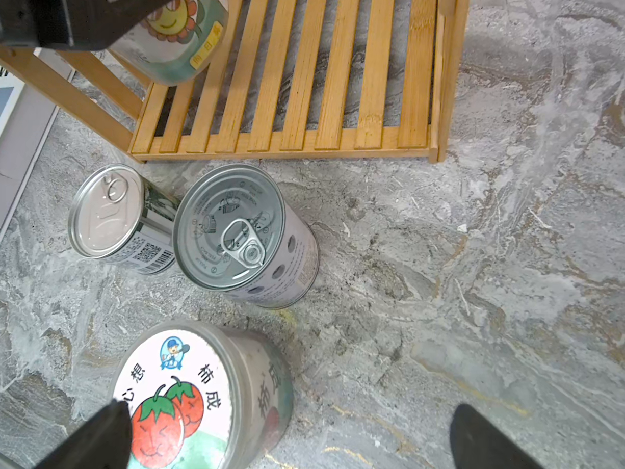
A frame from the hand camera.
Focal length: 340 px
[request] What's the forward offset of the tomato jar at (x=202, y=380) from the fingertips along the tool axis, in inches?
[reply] ~2.4 in.
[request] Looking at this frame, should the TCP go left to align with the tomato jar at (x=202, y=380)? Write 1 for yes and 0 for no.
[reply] 1
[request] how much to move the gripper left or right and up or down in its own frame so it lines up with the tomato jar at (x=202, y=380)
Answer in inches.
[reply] Left by 1.8 in / down by 2.2 in.
